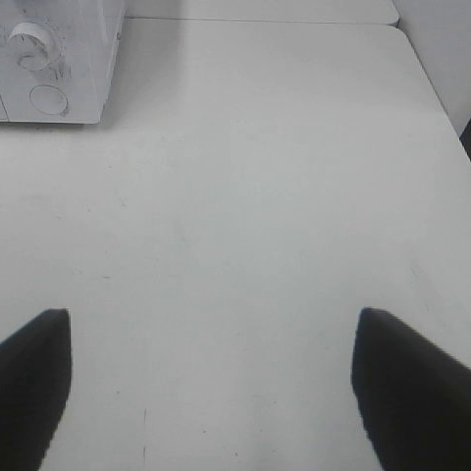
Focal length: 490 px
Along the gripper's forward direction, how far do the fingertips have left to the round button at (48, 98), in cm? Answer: 39.7 centimetres
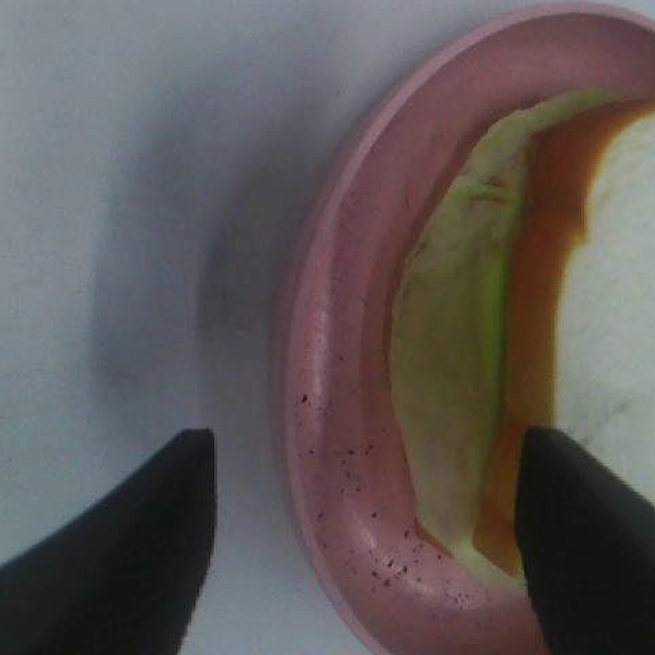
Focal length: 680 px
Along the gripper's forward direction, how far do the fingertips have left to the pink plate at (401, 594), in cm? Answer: 6.8 centimetres
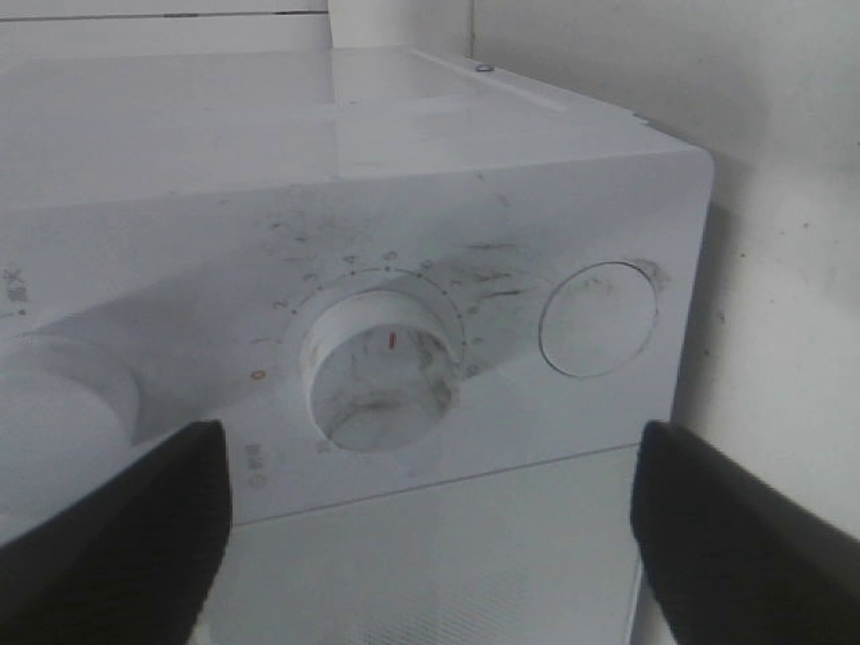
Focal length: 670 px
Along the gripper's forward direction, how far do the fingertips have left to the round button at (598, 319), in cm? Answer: 6.7 centimetres
